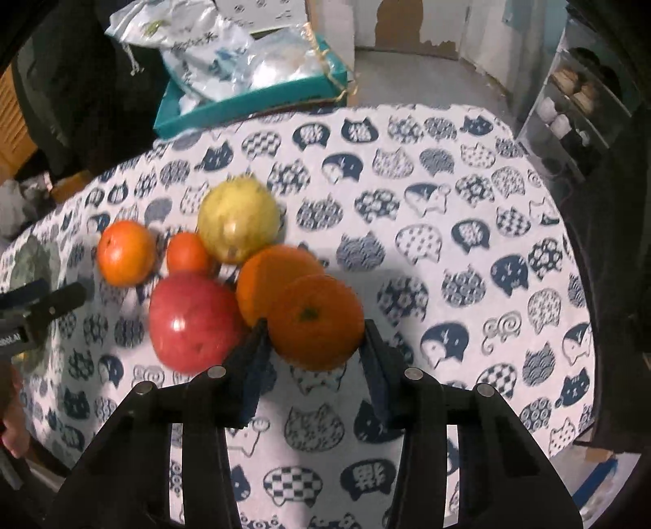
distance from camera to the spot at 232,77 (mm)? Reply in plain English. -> Depth: 352 mm.
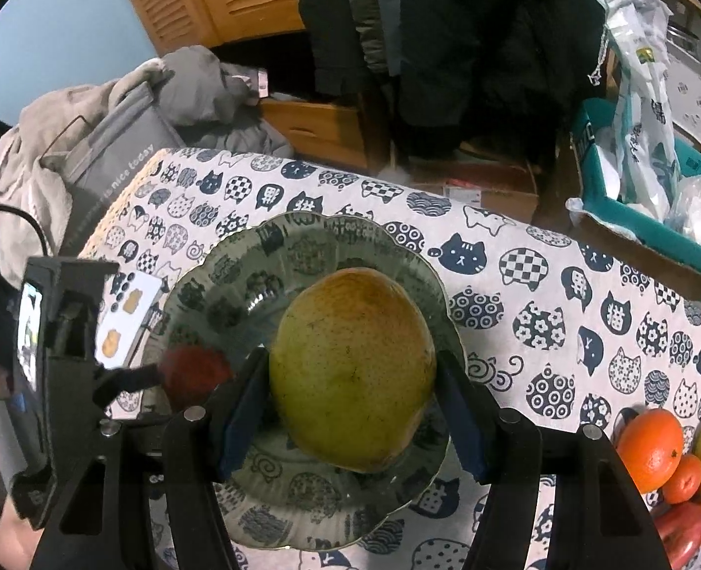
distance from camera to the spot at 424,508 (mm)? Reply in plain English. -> Depth: 151 mm.
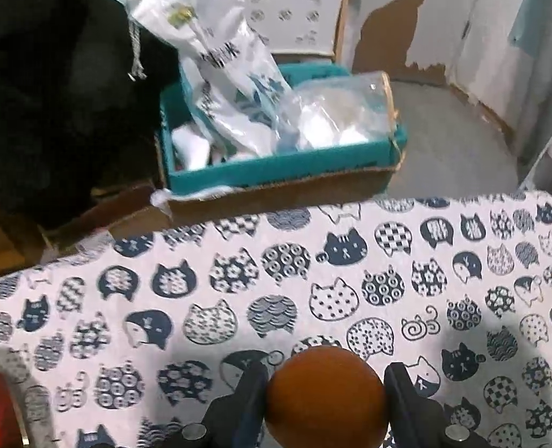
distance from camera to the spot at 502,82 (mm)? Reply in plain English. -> Depth: 1269 mm.
